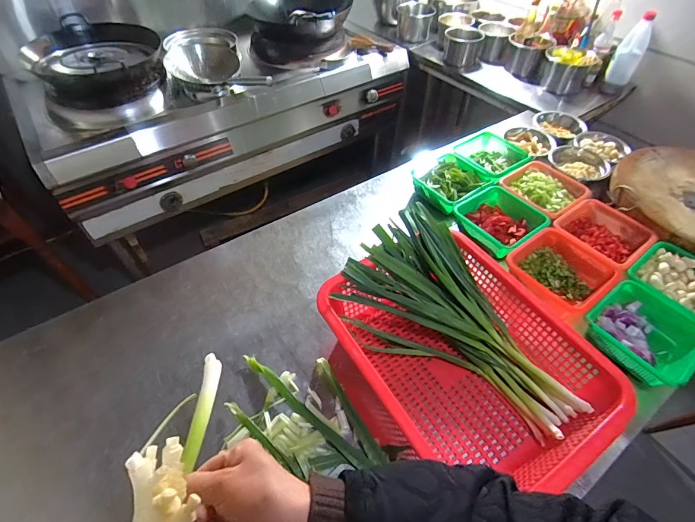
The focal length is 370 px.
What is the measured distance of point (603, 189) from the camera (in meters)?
0.928

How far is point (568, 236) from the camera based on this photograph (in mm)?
817

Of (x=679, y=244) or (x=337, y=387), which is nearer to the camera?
(x=337, y=387)

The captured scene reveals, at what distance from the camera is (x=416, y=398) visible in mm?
644

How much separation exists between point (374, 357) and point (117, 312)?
0.514 metres

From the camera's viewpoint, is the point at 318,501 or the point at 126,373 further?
the point at 126,373

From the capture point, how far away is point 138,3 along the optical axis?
1714 millimetres

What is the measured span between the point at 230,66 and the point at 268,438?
1444 mm

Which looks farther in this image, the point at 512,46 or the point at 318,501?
the point at 512,46

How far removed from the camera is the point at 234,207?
5.749ft

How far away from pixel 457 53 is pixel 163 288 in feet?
4.809

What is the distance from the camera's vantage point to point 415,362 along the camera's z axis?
688mm

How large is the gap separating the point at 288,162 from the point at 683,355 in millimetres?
1460

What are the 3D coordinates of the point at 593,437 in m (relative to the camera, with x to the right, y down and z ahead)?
(0.324, 0.232, 0.489)

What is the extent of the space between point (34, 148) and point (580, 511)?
1.568 m

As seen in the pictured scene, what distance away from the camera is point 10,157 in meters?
1.531

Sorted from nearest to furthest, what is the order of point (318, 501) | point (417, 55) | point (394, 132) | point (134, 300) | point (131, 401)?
point (318, 501), point (131, 401), point (134, 300), point (417, 55), point (394, 132)

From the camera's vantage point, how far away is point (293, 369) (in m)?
0.681

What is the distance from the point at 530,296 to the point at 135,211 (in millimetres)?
1338

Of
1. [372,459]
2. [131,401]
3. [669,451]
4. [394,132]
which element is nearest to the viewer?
[372,459]

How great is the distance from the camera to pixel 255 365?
26.31 inches

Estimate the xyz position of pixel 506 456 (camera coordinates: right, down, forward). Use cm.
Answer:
(25.2, 30.9, 58.7)

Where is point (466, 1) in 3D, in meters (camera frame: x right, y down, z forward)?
(0.560, -1.226, 1.756)
